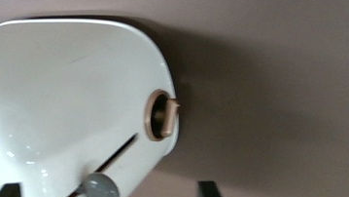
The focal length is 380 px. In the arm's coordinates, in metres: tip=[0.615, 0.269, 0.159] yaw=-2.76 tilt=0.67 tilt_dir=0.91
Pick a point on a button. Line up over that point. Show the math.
Button: at (101, 191)
Going straight down, the gripper lands at: (246, 47)
Gap right in the picture ~ -0.036 m
Gap up in the picture ~ -0.048 m
Picture right, in the arm's axes = (cos(yaw), sin(yaw)) = (cos(-2.76), sin(-2.76)) = (-0.928, -0.372)
Picture up, in the arm's axes = (-sin(yaw), cos(yaw)) = (0.372, -0.928)
Move = gap right * picture right + gap up * picture up = -0.036 * (-0.928, -0.372) + (-0.048) * (0.372, -0.928) = (0.016, 0.058) m
Goal = tip + move = (0.615, 0.269) + (0.016, 0.058) = (0.631, 0.327) m
Length of the move = sqrt(0.016**2 + 0.058**2) = 0.060 m
Lined up already (within 0.02 m)? 0.060 >= 0.02, so no
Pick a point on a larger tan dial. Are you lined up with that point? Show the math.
Larger tan dial: at (162, 114)
Going straight down, the gripper lands at: (246, 47)
Gap right in the picture ~ -0.046 m
Gap up in the picture ~ -0.050 m
Picture right, in the arm's axes = (cos(yaw), sin(yaw)) = (cos(-2.76), sin(-2.76)) = (-0.928, -0.372)
Picture up, in the arm's axes = (-sin(yaw), cos(yaw)) = (0.372, -0.928)
Move = gap right * picture right + gap up * picture up = -0.046 * (-0.928, -0.372) + (-0.050) * (0.372, -0.928) = (0.024, 0.064) m
Goal = tip + move = (0.615, 0.269) + (0.024, 0.064) = (0.639, 0.333) m
Length of the move = sqrt(0.024**2 + 0.064**2) = 0.068 m
Lined up (within 0.02 m)? 0.068 >= 0.02, so no
